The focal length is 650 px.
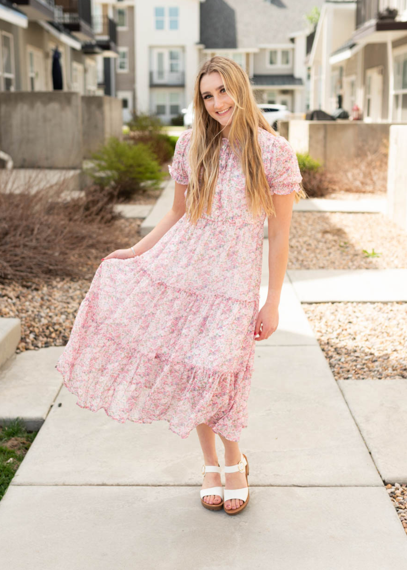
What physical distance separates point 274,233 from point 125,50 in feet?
138

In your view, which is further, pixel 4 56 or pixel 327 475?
pixel 4 56

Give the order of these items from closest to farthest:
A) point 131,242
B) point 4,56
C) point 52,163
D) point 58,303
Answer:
point 58,303
point 131,242
point 52,163
point 4,56

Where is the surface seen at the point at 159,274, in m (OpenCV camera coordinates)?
(-0.17, -0.04, 2.45)

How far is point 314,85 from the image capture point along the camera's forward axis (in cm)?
2820

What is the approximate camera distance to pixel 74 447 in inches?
119

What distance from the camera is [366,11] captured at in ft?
54.7

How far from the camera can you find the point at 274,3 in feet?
144

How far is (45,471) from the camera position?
2.82 meters

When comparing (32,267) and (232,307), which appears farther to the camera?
(32,267)

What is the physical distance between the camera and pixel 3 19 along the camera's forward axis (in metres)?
11.9

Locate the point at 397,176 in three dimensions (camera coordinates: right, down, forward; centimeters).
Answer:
(249, -139, 838)

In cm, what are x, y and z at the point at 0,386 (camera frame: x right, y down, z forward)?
(-115, 57, 368)

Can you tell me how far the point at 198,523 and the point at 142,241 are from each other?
1.11 metres

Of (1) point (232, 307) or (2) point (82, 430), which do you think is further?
(2) point (82, 430)

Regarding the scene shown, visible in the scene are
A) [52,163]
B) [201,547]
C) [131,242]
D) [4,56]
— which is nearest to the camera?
[201,547]

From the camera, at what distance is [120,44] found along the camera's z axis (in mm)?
41531

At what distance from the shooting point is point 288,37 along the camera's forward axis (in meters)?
42.2

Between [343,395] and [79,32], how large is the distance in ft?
57.5

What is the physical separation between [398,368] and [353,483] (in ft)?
4.61

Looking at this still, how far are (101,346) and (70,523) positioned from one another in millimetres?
674

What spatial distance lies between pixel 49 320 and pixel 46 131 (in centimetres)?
671

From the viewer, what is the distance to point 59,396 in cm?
361
